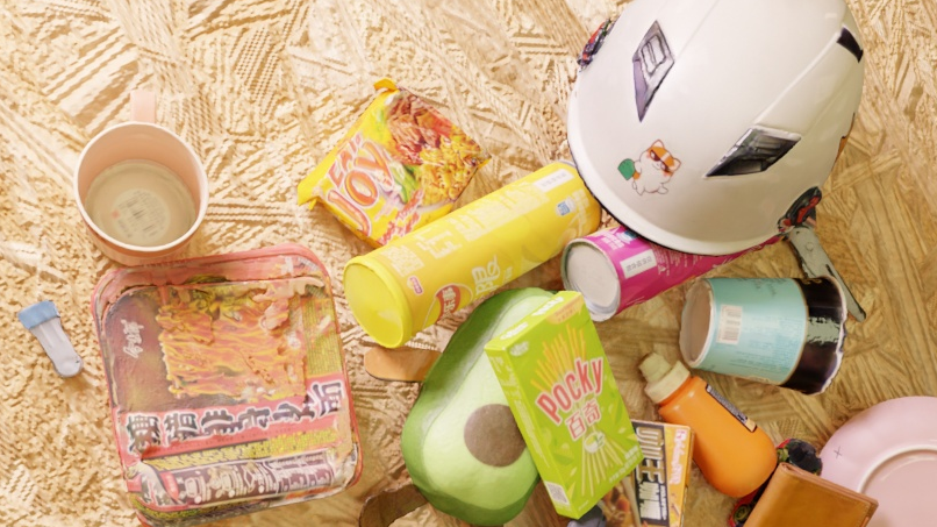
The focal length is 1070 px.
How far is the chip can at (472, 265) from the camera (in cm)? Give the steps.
Edge pixels: (354, 315), (583, 182)
Real span across the view ≈ 20.5 cm
Span in pixels = √((583 − 354)² + (315 − 182)²) = 265 px
Distance = focal length × real span / span in pixels = 1070 × 20.5 / 265 = 82.8 cm
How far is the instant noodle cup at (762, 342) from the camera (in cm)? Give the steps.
Edge pixels: (679, 333), (846, 333)
Real span across the view ≈ 14.6 cm
Span in pixels = 846 − 679 = 167 px
Distance = focal length × real span / span in pixels = 1070 × 14.6 / 167 = 93.5 cm
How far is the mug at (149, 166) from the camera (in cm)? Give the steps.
Edge pixels: (100, 132), (182, 250)
Real span across the view ≈ 10.0 cm
Span in pixels = √((182 − 100)² + (250 − 132)²) = 144 px
Distance = focal length × real span / span in pixels = 1070 × 10.0 / 144 = 74.3 cm
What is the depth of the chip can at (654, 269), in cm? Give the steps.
Edge pixels: (594, 320), (778, 236)
Real span across the view ≈ 17.0 cm
Span in pixels = √((778 − 594)² + (320 − 236)²) = 202 px
Distance = focal length × real span / span in pixels = 1070 × 17.0 / 202 = 90.0 cm
